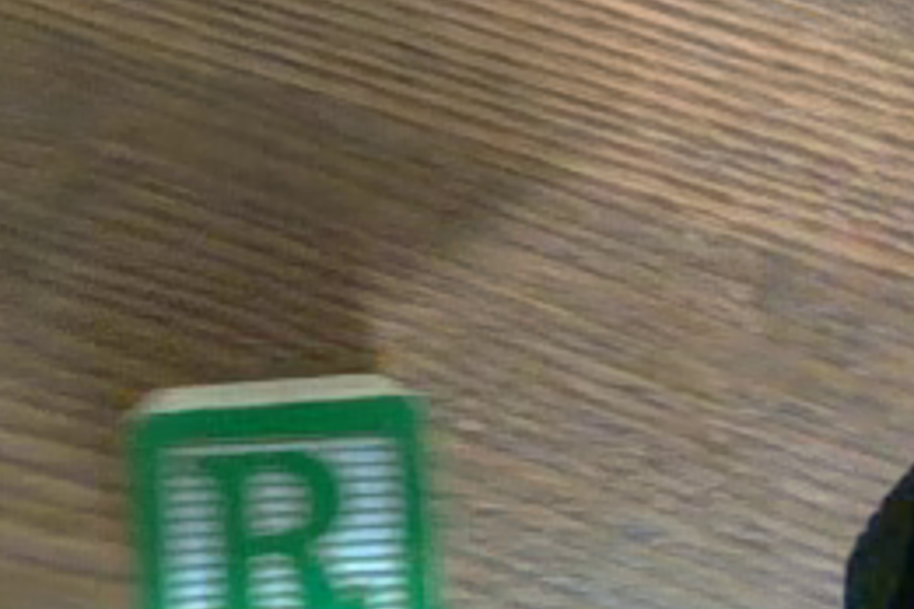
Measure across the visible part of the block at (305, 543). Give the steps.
Physical span ≈ 2.9 cm
Edge pixels: (136, 557), (433, 534)
Span in pixels = √((433 − 136)² + (557 − 534)²) = 298 px
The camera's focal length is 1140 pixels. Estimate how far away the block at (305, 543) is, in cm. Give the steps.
Depth = focal length × physical span ÷ span in pixels = 1140 × 2.9 ÷ 298 = 11.1 cm
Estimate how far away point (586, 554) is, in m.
0.145
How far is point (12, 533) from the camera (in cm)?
14.2
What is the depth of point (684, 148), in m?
0.153
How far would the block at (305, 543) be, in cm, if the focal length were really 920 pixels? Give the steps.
Depth = focal length × physical span ÷ span in pixels = 920 × 2.9 ÷ 298 = 9.0 cm
